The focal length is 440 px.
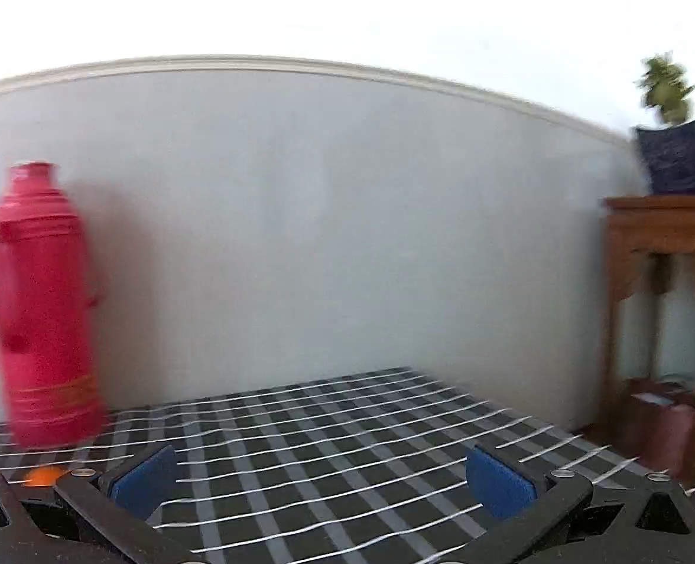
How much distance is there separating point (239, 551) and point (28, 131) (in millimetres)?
660

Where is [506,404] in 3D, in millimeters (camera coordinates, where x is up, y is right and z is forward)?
(-254, 345, 884)

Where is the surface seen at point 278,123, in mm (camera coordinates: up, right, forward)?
(262, -109, 689)

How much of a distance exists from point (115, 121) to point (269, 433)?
515 mm

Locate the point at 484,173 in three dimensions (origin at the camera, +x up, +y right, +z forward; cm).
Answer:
(22.6, 27.9, 85.4)

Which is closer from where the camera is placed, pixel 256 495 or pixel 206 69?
pixel 256 495

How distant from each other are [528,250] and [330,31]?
1.962 feet

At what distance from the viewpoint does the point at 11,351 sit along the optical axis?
40.5cm

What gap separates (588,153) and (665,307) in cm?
46.5

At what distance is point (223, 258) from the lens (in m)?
0.655

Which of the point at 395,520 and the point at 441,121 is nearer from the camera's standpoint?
the point at 395,520

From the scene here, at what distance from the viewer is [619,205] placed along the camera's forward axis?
0.823 meters

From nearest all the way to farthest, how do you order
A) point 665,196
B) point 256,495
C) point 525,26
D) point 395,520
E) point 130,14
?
point 395,520 < point 256,495 < point 130,14 < point 665,196 < point 525,26

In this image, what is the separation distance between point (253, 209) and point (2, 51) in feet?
1.787

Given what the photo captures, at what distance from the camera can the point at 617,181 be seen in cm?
105.9

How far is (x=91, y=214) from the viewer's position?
22.65 inches

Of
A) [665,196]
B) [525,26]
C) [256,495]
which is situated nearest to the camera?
[256,495]

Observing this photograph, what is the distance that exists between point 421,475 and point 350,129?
1.884 feet

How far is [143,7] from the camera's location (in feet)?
1.958

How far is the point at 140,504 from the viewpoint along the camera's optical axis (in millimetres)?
90

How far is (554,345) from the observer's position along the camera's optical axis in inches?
37.15

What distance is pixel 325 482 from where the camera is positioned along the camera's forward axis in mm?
369

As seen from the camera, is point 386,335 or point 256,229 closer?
point 256,229
